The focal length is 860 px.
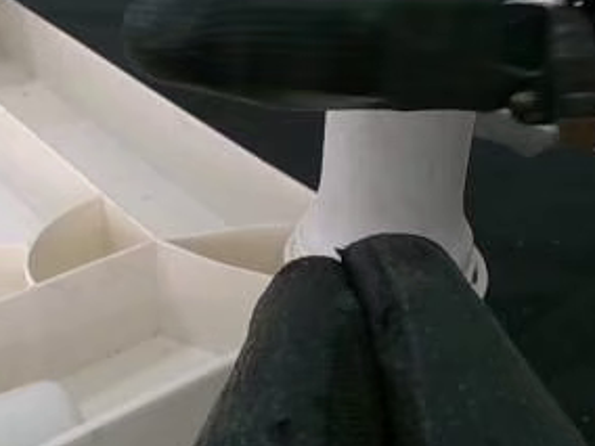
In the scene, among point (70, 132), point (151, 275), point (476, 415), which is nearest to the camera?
point (476, 415)

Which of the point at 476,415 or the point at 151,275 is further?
the point at 151,275

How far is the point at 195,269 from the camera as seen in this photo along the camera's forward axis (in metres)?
0.249

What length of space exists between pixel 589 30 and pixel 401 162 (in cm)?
7.6

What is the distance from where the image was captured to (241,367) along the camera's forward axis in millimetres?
76

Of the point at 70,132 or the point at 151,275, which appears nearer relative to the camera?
the point at 151,275

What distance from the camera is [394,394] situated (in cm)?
6.9

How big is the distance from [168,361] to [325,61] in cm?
13.5

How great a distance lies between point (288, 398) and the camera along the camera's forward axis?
0.067 meters

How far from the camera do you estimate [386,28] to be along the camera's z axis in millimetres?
141

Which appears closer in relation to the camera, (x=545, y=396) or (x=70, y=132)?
(x=545, y=396)

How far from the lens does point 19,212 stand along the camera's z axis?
310 millimetres

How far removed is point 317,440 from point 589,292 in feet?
0.884

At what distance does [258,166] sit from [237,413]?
0.228 m

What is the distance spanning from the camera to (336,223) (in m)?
0.229

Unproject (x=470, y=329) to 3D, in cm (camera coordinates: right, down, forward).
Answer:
(1.5, 0.9, 7.3)

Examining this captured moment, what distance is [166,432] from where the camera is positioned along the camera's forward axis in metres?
0.211

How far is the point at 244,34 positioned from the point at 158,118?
0.199 meters

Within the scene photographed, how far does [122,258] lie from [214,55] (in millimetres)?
116

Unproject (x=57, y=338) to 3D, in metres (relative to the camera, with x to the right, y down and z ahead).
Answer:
(-0.066, 0.031, 0.236)

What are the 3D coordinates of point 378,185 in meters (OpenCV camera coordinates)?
(0.020, -0.010, 0.217)

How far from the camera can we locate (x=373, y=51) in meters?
0.142

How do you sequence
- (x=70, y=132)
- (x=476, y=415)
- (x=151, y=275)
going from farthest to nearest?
(x=70, y=132) > (x=151, y=275) > (x=476, y=415)
